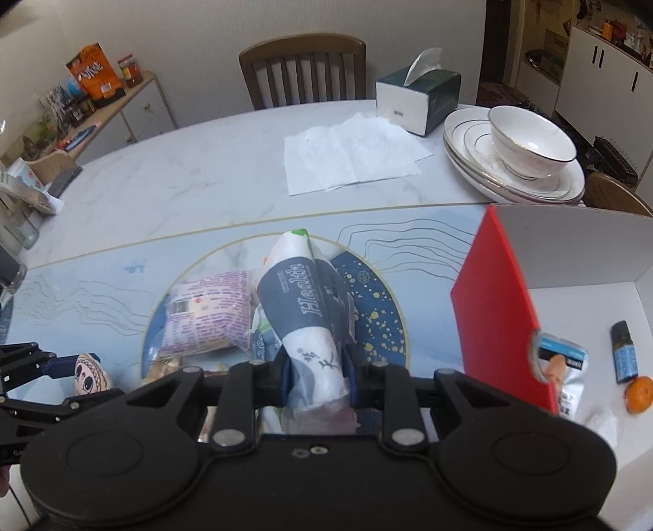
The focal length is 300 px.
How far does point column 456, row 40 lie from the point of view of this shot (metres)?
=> Estimated at 0.802 m.
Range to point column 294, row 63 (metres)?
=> Its depth is about 0.917 m.
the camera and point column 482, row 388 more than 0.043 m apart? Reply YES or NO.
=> YES
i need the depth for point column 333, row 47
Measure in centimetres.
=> About 81.4 cm.
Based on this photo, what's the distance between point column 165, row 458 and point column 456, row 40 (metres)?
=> ~1.328 m
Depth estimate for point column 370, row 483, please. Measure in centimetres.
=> Estimated at 4.5 cm.
